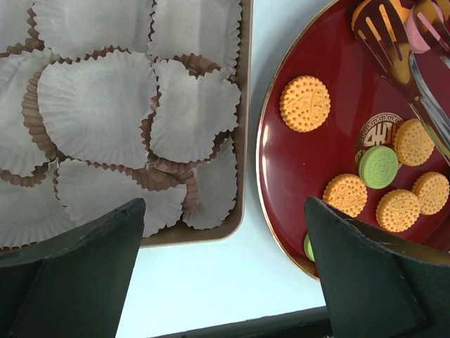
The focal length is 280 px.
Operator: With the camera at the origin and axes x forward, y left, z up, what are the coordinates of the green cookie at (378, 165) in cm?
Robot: 27.7, -15.3, 0.6
